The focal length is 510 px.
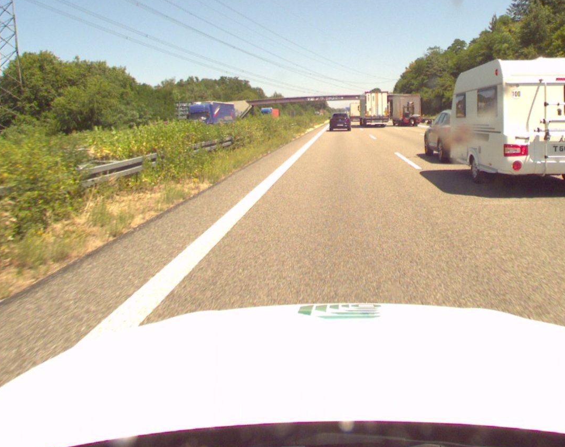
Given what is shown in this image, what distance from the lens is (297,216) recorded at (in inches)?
308

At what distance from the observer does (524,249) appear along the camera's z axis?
5573 mm

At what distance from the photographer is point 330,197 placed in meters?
9.38

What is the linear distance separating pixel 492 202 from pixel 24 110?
249ft

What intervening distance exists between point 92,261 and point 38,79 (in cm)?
7755

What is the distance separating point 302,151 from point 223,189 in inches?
433

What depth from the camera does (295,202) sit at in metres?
9.11

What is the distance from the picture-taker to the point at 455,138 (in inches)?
541

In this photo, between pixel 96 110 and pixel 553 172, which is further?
pixel 96 110

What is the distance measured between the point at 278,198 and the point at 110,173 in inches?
121

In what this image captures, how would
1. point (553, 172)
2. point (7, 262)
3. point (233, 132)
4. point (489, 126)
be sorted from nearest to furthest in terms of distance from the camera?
point (7, 262) → point (553, 172) → point (489, 126) → point (233, 132)

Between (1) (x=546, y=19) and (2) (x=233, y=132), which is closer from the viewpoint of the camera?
(2) (x=233, y=132)

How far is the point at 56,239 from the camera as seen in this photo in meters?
6.19

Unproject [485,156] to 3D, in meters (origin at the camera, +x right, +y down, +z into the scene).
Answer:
(4.03, -1.28, 9.80)

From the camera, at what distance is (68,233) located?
624 centimetres

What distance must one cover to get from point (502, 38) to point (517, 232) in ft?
225

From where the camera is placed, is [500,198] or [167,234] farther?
[500,198]

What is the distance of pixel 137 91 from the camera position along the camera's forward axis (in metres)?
78.3

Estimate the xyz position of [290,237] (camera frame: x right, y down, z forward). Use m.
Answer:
(0.13, 0.14, 6.55)

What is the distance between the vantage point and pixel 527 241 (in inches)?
236

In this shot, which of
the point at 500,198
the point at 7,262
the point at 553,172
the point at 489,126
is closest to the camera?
the point at 7,262

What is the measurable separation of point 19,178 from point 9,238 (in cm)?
168

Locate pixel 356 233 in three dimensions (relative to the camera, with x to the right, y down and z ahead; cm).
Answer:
(97, 10, 665)
